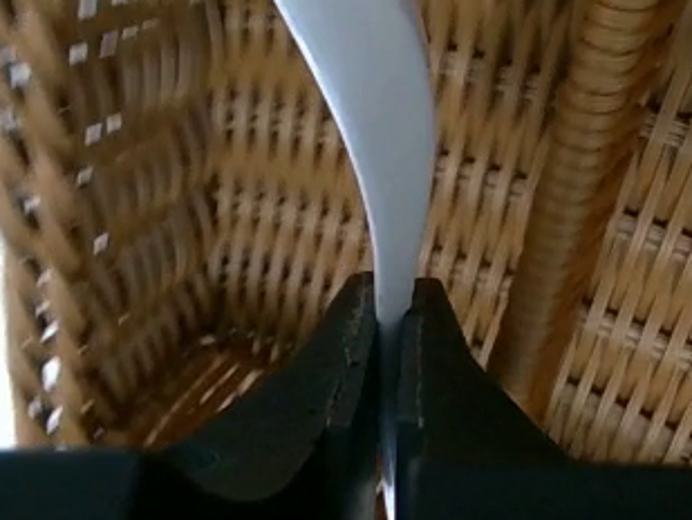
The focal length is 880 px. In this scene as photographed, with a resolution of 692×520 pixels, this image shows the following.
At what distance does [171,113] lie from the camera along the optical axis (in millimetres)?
188

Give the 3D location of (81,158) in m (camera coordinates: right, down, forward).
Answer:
(-0.049, -0.019, 0.168)

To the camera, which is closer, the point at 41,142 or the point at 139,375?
the point at 41,142

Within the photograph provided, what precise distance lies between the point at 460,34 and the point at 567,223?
2.48 inches

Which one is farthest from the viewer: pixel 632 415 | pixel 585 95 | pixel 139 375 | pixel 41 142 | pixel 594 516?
pixel 139 375

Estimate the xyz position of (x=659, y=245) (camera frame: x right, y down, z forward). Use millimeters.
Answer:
(62, -3, 171)

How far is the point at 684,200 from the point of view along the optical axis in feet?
0.537

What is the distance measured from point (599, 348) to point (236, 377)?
96 mm

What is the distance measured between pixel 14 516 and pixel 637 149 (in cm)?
14.8

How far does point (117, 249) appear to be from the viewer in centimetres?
19.0

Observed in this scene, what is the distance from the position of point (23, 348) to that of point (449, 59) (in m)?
0.107

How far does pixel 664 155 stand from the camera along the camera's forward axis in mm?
162

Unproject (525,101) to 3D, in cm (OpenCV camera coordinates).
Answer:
(3.6, -3.1, 17.1)

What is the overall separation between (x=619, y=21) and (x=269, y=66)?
0.106m

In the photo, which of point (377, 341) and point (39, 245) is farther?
point (39, 245)

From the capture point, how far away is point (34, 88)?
154mm

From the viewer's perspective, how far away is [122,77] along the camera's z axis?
0.169 m

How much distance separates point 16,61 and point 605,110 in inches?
3.97

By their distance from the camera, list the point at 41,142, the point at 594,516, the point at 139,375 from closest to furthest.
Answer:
the point at 594,516
the point at 41,142
the point at 139,375

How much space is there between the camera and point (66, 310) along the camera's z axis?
183 millimetres

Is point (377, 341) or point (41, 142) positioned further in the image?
point (41, 142)

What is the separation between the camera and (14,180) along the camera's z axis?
16.7 centimetres

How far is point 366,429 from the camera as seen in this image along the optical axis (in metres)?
0.086
